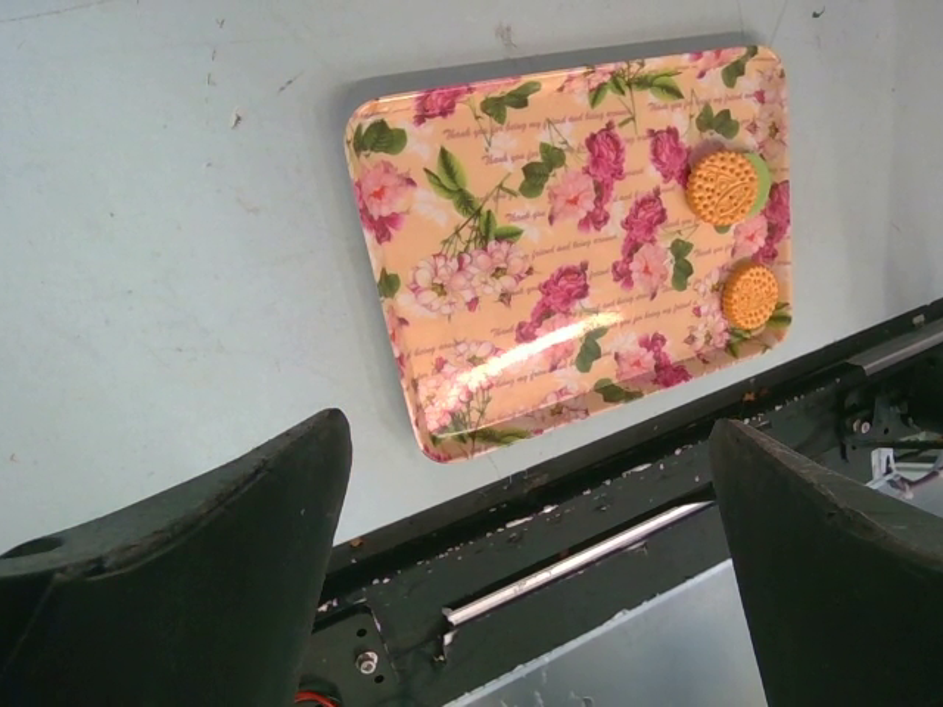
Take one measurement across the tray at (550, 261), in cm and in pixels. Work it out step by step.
True size: about 21.3 cm
Opposite edges: (558, 73), (619, 404)
Size in the image = sqrt((619 - 558)^2 + (404 - 73)^2) = 337 px
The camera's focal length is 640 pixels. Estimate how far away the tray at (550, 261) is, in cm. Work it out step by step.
Depth = focal length * true size / size in the image = 640 * 21.3 / 337 = 40.5 cm
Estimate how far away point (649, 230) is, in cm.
42.0
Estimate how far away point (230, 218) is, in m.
0.32
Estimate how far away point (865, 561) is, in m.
0.08
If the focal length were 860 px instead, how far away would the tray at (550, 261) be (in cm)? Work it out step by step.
Depth = focal length * true size / size in the image = 860 * 21.3 / 337 = 54.4 cm
